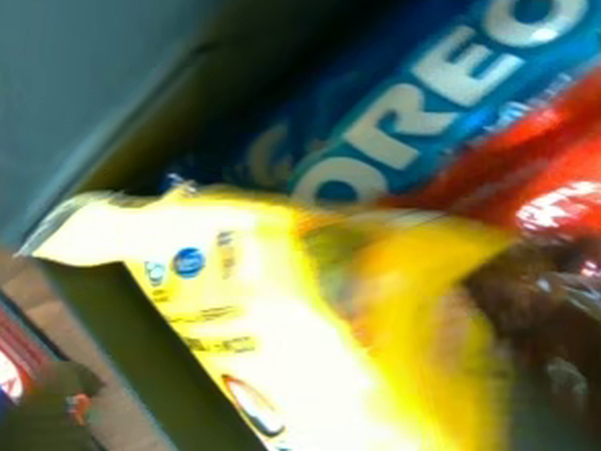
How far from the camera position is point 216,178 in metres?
0.179

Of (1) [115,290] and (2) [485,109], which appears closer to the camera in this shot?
(2) [485,109]

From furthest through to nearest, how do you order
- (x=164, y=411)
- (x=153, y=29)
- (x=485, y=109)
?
1. (x=164, y=411)
2. (x=485, y=109)
3. (x=153, y=29)

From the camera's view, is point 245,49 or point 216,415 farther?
point 216,415

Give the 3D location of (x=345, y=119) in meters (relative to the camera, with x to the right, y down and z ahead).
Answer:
(0.010, -0.024, 0.149)

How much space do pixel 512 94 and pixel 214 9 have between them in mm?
62

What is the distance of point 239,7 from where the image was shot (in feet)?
0.340

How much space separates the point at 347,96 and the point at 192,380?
79 mm

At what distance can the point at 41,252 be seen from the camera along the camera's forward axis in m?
0.155

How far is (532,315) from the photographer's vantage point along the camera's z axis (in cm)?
14.6

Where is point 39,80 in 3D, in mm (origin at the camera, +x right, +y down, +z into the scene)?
(-58, -32, 143)

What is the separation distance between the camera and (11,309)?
0.315m

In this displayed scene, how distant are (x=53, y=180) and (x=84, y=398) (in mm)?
199

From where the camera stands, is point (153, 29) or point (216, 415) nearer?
point (153, 29)

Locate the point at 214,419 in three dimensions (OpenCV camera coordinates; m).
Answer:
(-0.021, 0.048, 0.167)

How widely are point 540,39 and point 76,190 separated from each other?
99mm

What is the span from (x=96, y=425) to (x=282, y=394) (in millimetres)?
225

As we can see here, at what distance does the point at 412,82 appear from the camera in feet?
0.448

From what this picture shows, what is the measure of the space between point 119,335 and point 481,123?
97 millimetres

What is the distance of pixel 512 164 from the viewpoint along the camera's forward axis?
140mm

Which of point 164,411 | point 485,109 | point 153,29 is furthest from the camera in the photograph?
point 164,411

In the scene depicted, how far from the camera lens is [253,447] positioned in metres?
0.170

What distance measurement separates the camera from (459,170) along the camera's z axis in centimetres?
14.7
